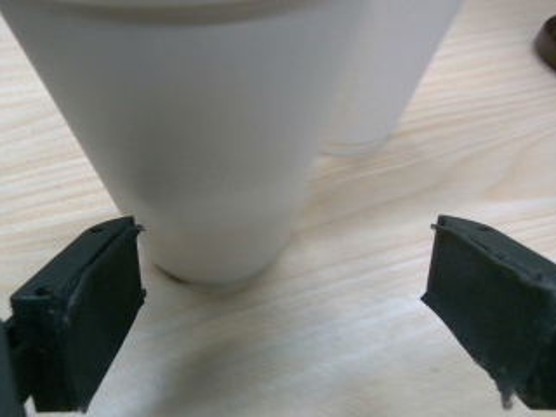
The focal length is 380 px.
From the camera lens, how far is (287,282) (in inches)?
5.66

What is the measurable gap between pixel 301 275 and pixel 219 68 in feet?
0.322

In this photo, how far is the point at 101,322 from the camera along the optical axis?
0.073m

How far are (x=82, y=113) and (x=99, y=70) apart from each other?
17 mm

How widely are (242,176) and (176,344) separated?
0.225ft

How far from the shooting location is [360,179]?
182mm

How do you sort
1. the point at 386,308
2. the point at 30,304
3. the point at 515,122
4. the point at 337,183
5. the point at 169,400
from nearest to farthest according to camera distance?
the point at 30,304 → the point at 169,400 → the point at 386,308 → the point at 337,183 → the point at 515,122

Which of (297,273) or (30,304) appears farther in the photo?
(297,273)

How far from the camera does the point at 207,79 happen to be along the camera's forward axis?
0.065 m

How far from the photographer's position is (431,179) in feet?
0.609

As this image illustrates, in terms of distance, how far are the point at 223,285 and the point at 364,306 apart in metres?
0.052

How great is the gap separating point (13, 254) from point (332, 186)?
137 mm

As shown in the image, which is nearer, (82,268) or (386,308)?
(82,268)

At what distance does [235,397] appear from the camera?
0.117 meters

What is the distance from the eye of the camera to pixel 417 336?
135mm

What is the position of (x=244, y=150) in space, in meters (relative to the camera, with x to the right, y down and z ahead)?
(-0.008, -0.013, 0.083)

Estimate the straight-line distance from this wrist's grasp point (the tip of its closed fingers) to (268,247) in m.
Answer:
0.022

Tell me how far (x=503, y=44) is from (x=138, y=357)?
308 millimetres

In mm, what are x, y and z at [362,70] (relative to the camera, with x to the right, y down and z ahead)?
(32, -53, 148)

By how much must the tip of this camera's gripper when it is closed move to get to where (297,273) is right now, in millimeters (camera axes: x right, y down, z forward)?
(5, 18, 33)

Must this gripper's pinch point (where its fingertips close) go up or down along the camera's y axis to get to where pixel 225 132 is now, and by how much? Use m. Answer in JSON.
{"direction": "up", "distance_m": 0.023}

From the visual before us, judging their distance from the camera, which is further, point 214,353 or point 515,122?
point 515,122

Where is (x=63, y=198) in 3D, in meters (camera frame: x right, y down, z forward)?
(-0.095, -0.004, 0.160)

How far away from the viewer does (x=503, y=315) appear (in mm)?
74

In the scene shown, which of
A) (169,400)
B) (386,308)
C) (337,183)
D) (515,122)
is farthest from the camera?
(515,122)

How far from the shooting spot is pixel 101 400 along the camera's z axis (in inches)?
4.42

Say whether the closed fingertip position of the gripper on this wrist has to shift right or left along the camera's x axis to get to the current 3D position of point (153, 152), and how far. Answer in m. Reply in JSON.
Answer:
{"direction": "left", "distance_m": 0.029}
